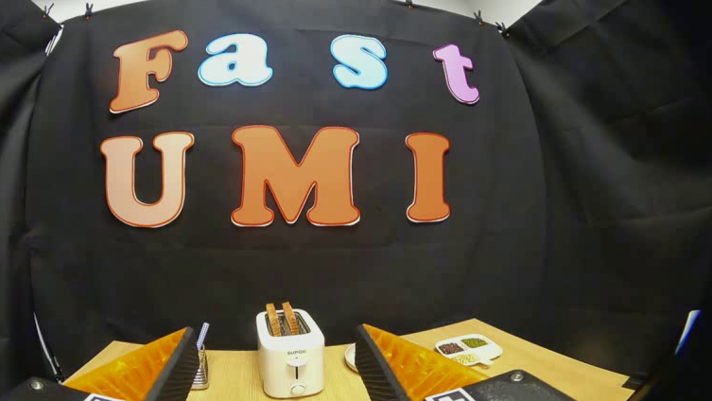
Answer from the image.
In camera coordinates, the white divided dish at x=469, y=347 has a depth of 637 mm.
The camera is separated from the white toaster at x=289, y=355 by 434 mm.
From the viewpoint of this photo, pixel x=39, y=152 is 508 mm away.
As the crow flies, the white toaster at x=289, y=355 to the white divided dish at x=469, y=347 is 452 mm.
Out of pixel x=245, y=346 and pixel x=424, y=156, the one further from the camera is pixel x=424, y=156.
